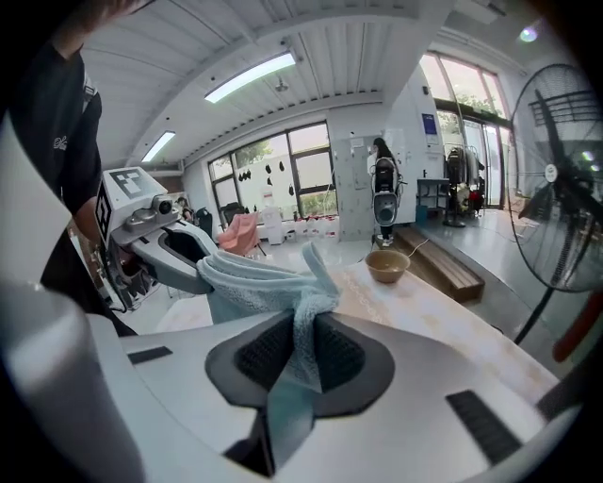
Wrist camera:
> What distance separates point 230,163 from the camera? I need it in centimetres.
355.7
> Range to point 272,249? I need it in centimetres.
300.4
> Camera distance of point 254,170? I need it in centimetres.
348.7
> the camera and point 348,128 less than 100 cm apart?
No.
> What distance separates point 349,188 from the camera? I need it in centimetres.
244.4
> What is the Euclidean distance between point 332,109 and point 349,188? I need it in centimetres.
181.9
